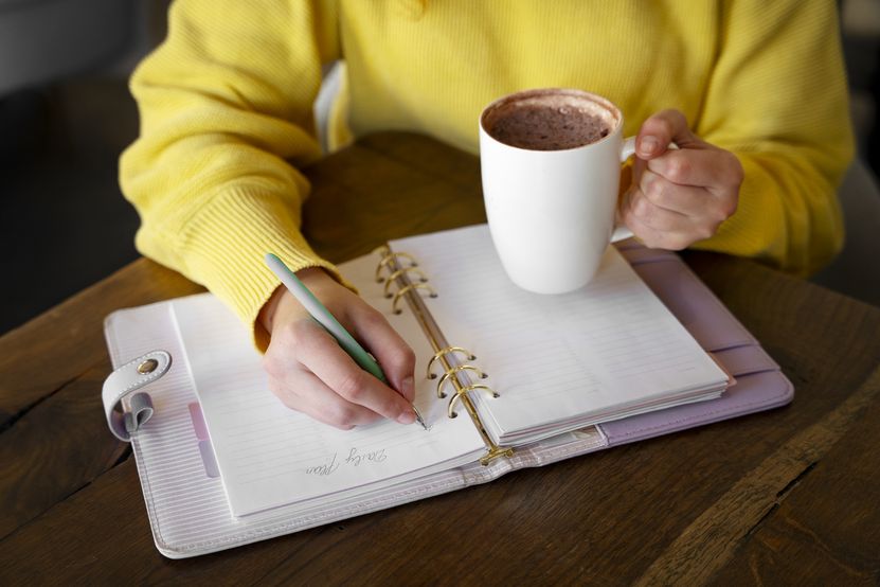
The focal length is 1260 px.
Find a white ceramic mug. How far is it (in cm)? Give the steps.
Position in the image: (552, 198)
Edge pixels: (543, 291), (562, 90)
Apparent span = √((562 − 543)² + (291 − 90)²) = 202 px
True span ≈ 12.0 cm
Depth = focal length × true span / apparent span = 1260 × 12.0 / 202 = 74.9 cm
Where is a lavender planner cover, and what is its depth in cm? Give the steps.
Position in the image: (200, 485)
Edge pixels: (137, 464), (772, 363)
Apparent span = √((772 − 137)² + (464 − 363)²) = 643 px
True span ≈ 36.7 cm
Depth = focal length × true span / apparent span = 1260 × 36.7 / 643 = 71.9 cm
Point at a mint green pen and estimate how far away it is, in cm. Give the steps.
Position in the image: (328, 323)
Edge pixels: (267, 253), (426, 429)
Apparent span = √((426 − 267)² + (429 − 253)²) = 237 px
True span ≈ 13.3 cm
Depth = focal length × true span / apparent span = 1260 × 13.3 / 237 = 70.7 cm
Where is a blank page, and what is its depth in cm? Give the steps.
Position in the image: (557, 336)
Edge pixels: (392, 244), (716, 393)
Apparent span = √((716 − 392)² + (393 − 244)²) = 357 px
True span ≈ 21.5 cm
Depth = focal length × true span / apparent span = 1260 × 21.5 / 357 = 75.9 cm
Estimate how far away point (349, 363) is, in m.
0.70
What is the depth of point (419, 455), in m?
0.69
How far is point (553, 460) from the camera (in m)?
0.70
